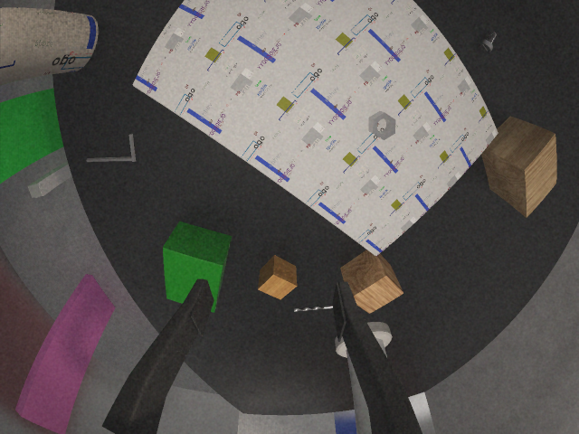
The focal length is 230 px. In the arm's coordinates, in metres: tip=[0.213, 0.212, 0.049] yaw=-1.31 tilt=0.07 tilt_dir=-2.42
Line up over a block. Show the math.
Block: at (371, 281)
Where the gripper would land: (275, 215)
Error right in the image ~ 0.082 m
Error up in the image ~ -0.046 m
Image right, in the arm's axes = (cos(yaw), sin(yaw)) = (cos(-1.31), sin(-1.31)) = (0.258, -0.966)
Image up, in the arm's axes = (-sin(yaw), cos(yaw)) = (0.966, 0.258)
Move = error right * image right + error up * image up = 0.082 * (0.258, -0.966) + (-0.046) * (0.966, 0.258) = (-0.023, -0.091) m
New position = tip + move = (0.213, 0.212) + (-0.023, -0.091) = (0.190, 0.121) m
Length of the move = sqrt((-0.023)**2 + (-0.091)**2) = 0.094 m
Lined up to begin with (within 0.02 m)? 0.094 >= 0.02, so no
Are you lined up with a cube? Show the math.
Cube: at (277, 278)
Where the gripper would land: (275, 215)
Error right in the image ~ 0.000 m
Error up in the image ~ -0.048 m
Image right, in the arm's axes = (cos(yaw), sin(yaw)) = (cos(-1.31), sin(-1.31)) = (0.258, -0.966)
Image up, in the arm's axes = (-sin(yaw), cos(yaw)) = (0.966, 0.258)
Move = error right * image right + error up * image up = 0.000 * (0.258, -0.966) + (-0.048) * (0.966, 0.258) = (-0.046, -0.012) m
New position = tip + move = (0.213, 0.212) + (-0.046, -0.012) = (0.167, 0.200) m
Length of the move = sqrt((-0.046)**2 + (-0.012)**2) = 0.048 m
Lined up (within 0.02 m)? 0.048 >= 0.02, so no
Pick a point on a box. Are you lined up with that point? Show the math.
Box: at (194, 260)
Where the gripper would land: (275, 215)
Error right in the image ~ -0.063 m
Error up in the image ~ -0.015 m
Image right, in the arm's axes = (cos(yaw), sin(yaw)) = (cos(-1.31), sin(-1.31)) = (0.258, -0.966)
Image up, in the arm's axes = (-sin(yaw), cos(yaw)) = (0.966, 0.258)
Move = error right * image right + error up * image up = -0.063 * (0.258, -0.966) + (-0.015) * (0.966, 0.258) = (-0.031, 0.057) m
New position = tip + move = (0.213, 0.212) + (-0.031, 0.057) = (0.182, 0.269) m
Length of the move = sqrt((-0.031)**2 + 0.057**2) = 0.065 m
Lined up (within 0.02 m)? 0.065 >= 0.02, so no
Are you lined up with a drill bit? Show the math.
Drill bit: at (314, 308)
Where the gripper would land: (275, 215)
Error right in the image ~ 0.040 m
Error up in the image ~ -0.130 m
Image right, in the arm's axes = (cos(yaw), sin(yaw)) = (cos(-1.31), sin(-1.31)) = (0.258, -0.966)
Image up, in the arm's axes = (-sin(yaw), cos(yaw)) = (0.966, 0.258)
Move = error right * image right + error up * image up = 0.040 * (0.258, -0.966) + (-0.130) * (0.966, 0.258) = (-0.115, -0.072) m
New position = tip + move = (0.213, 0.212) + (-0.115, -0.072) = (0.098, 0.140) m
Length of the move = sqrt((-0.115)**2 + (-0.072)**2) = 0.136 m
Lined up (within 0.02 m)? 0.136 >= 0.02, so no
